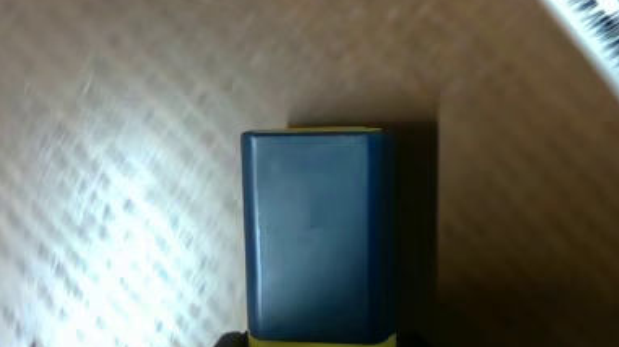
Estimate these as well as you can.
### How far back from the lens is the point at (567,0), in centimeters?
8 centimeters

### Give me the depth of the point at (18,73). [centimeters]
11 centimeters

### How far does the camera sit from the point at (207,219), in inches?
4 inches

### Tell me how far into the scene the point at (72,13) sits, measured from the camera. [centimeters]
10 centimeters

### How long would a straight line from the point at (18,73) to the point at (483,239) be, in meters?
0.09 meters

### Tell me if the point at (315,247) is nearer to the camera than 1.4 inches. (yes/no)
no

